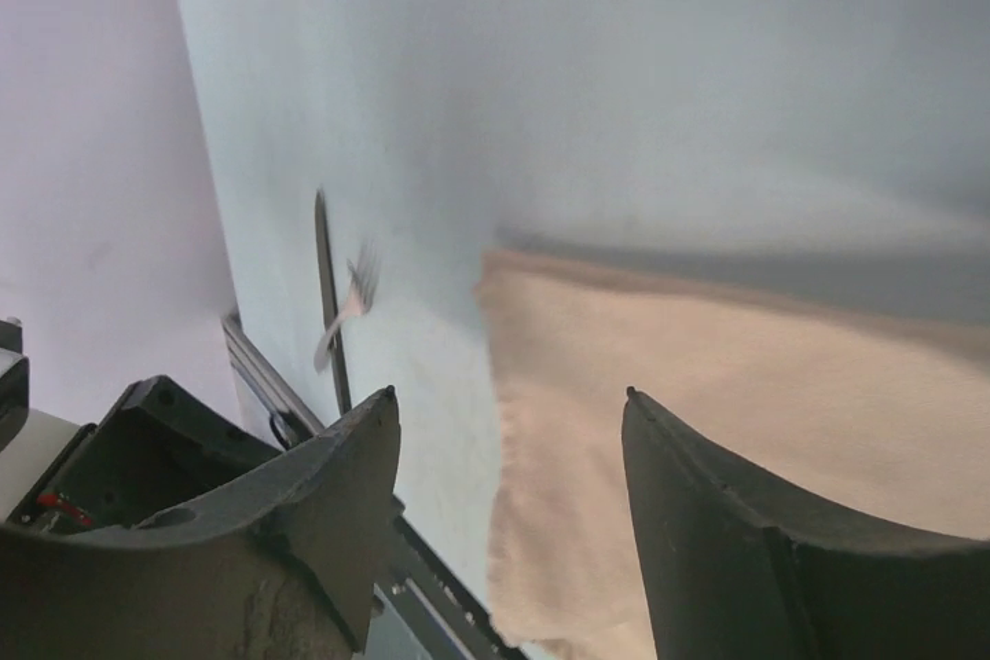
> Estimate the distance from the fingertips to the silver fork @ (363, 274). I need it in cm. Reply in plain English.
The distance separating the silver fork @ (363, 274) from the fingertips is 28.9cm.
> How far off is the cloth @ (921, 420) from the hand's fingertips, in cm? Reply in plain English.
The separation between the fingertips and the cloth @ (921, 420) measures 11.6cm.
